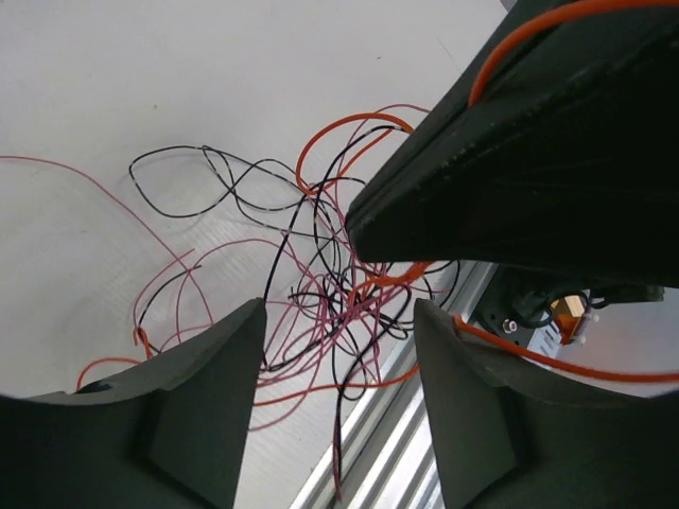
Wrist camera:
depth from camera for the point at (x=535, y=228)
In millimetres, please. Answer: 77 millimetres
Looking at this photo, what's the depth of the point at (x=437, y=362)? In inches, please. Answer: 4 inches
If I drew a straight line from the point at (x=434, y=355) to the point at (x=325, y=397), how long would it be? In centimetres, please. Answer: 22 centimetres
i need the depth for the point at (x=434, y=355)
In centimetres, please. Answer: 11 centimetres
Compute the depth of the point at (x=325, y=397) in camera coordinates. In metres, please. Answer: 0.32 metres
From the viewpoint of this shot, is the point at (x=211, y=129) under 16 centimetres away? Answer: nope
